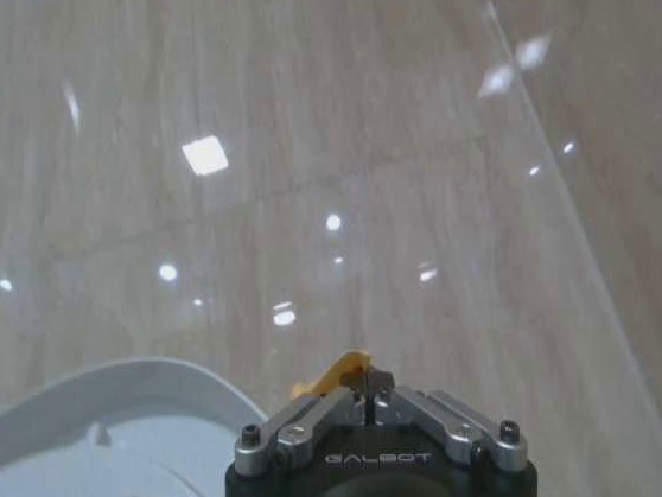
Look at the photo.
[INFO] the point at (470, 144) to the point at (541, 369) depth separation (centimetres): 11.1
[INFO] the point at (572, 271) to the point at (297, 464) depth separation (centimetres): 40.5
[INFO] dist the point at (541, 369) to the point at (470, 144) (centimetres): 28.0
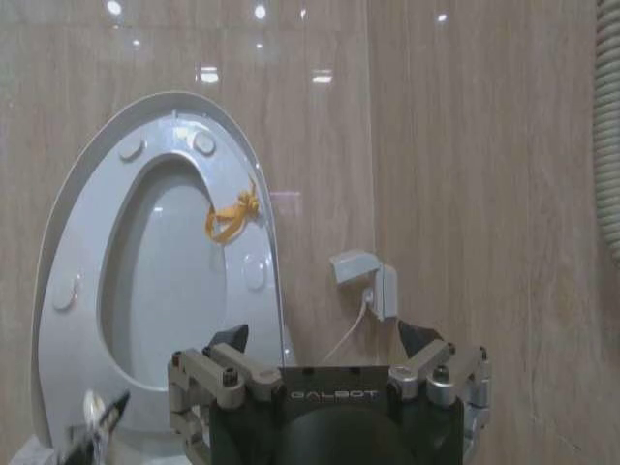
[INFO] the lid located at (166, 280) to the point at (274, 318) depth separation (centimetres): 8.2
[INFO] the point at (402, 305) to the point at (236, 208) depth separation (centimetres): 17.1
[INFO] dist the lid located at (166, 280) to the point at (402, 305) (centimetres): 48.9
